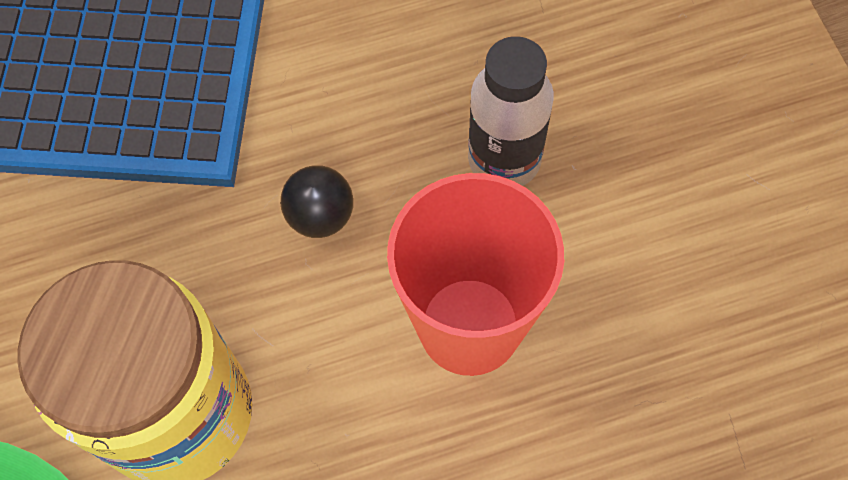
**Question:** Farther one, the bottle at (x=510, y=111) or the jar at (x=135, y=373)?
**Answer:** the bottle

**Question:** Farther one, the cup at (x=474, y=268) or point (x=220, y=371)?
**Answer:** the cup at (x=474, y=268)

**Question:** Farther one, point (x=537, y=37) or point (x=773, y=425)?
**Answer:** point (x=537, y=37)

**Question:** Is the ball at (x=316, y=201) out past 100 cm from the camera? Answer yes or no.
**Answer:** no

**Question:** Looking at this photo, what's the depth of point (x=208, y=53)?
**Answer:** about 61.3 cm

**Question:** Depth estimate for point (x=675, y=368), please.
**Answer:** about 55.4 cm

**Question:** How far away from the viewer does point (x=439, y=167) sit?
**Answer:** about 60.1 cm

